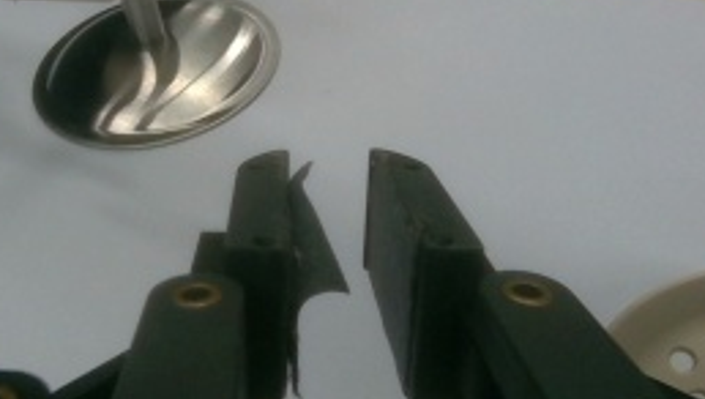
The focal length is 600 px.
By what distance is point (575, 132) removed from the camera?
0.991ft

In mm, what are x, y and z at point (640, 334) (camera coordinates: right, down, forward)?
(81, 38, 184)

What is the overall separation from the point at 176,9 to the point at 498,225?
0.231m

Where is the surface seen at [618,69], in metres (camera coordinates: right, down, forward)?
(0.140, -0.070, 0.331)

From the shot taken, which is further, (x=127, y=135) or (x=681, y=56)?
(x=681, y=56)

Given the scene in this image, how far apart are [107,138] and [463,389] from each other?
0.854 feet

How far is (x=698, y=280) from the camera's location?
184 mm

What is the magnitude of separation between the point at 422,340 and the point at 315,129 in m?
0.230

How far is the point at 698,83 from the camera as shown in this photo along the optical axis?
32.4 centimetres

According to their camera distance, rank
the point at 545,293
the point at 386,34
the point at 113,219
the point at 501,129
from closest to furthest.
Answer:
the point at 545,293, the point at 113,219, the point at 501,129, the point at 386,34

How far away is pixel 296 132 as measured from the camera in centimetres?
30.1

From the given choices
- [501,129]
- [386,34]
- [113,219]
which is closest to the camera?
[113,219]

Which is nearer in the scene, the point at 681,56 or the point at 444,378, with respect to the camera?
the point at 444,378

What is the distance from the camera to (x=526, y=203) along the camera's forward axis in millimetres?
274

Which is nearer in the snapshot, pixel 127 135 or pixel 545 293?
pixel 545 293

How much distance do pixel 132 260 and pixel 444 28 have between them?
0.732 ft

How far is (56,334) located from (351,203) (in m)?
0.137

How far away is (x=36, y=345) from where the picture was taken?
227 millimetres

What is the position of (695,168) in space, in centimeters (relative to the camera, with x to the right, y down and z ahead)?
(15.3, -1.5, 28.8)

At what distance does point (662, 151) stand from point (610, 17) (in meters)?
0.106

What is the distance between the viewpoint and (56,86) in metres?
0.310

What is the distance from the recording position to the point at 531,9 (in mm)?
366

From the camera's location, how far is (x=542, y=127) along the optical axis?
0.304 meters
